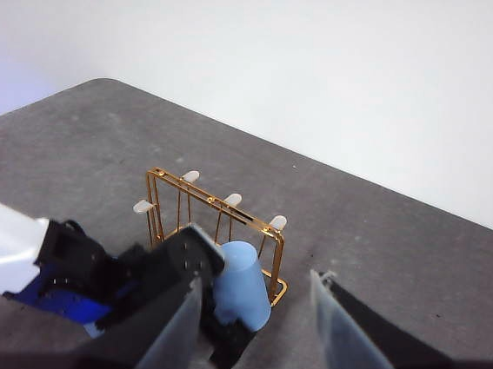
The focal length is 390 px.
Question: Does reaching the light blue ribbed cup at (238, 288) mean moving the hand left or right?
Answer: left

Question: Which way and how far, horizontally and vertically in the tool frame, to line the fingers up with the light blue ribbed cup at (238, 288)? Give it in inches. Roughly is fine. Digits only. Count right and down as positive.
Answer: (-1, 8)

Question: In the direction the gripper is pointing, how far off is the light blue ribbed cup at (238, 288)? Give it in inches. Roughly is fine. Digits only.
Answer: 12

